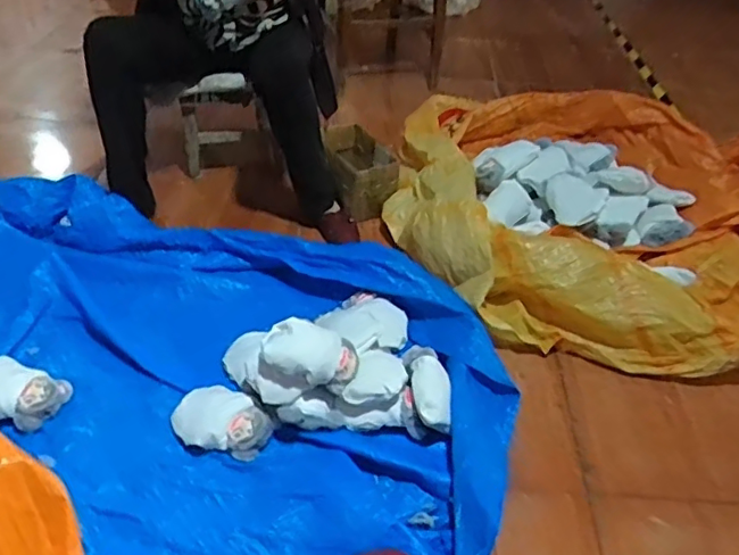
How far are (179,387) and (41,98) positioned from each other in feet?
6.185

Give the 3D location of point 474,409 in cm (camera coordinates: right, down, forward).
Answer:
(19.3, 24.3, 119.3)

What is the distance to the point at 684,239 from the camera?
1.590 meters

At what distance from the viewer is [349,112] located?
194.9 centimetres

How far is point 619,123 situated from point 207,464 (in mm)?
1541

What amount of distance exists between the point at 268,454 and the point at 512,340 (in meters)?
0.563

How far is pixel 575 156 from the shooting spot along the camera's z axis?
5.600ft

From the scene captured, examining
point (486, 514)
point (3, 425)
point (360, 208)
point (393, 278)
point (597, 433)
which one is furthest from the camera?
point (360, 208)

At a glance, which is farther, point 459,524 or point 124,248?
point 124,248

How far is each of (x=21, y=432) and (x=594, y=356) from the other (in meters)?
1.133

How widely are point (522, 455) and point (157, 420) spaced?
2.194 feet

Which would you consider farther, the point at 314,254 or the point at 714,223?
the point at 714,223

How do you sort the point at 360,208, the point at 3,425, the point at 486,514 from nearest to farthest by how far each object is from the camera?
the point at 486,514 → the point at 3,425 → the point at 360,208

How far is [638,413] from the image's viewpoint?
130.2 cm

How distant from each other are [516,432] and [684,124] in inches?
46.67

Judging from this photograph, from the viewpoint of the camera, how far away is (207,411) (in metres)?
1.173

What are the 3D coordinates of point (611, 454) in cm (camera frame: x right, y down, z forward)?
(45.9, 33.6, 123.2)

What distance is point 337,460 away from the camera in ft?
3.668

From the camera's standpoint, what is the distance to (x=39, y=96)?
2584 mm

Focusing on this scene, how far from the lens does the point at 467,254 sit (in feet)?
4.737

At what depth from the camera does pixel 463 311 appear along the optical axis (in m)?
1.349

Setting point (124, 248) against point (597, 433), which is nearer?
point (597, 433)

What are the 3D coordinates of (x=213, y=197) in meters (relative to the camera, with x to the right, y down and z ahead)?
(-0.412, -0.211, 1.709)
